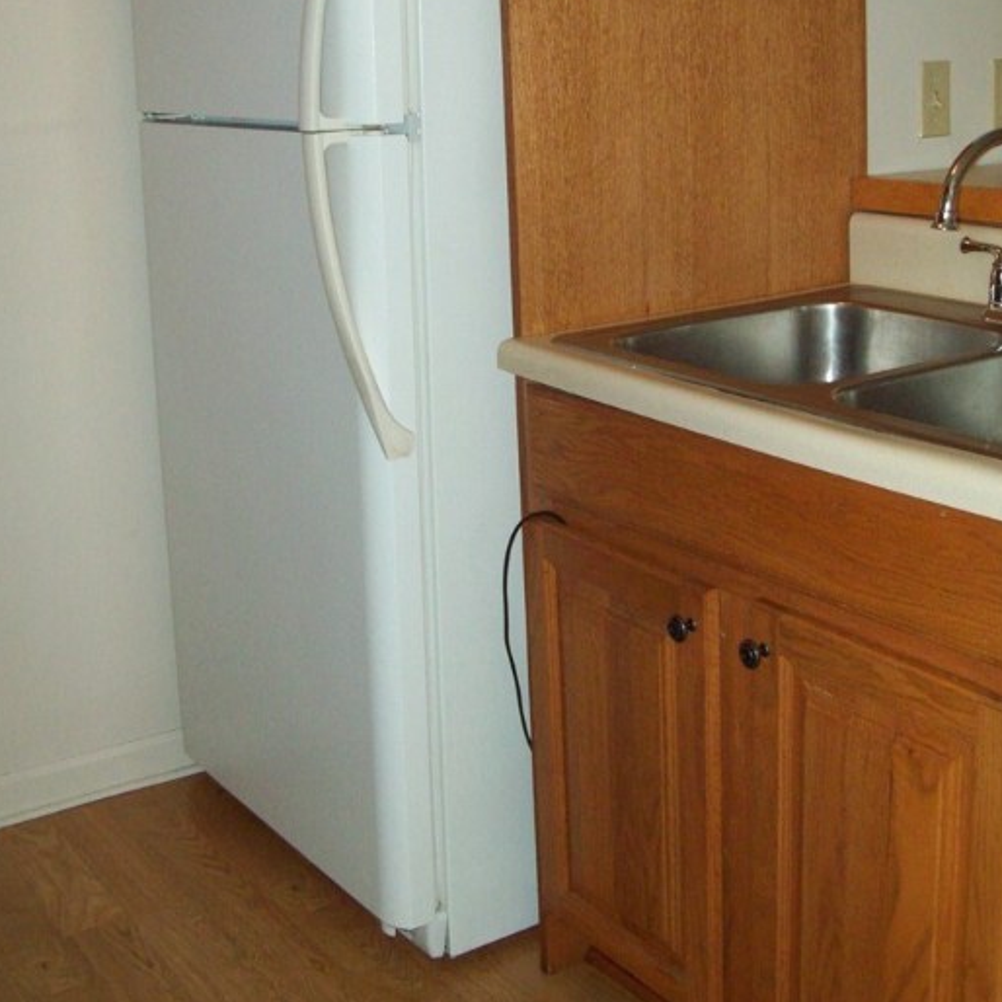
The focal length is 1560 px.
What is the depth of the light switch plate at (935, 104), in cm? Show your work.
Edge pixels: (936, 60), (935, 139)
Real size ~ 12.1 cm
Size in the image = sqrt((936 - 935)**2 + (139 - 60)**2) = 79 px
Depth = focal length * real size / size in the image = 1560 * 12.1 / 79 = 238.9 cm
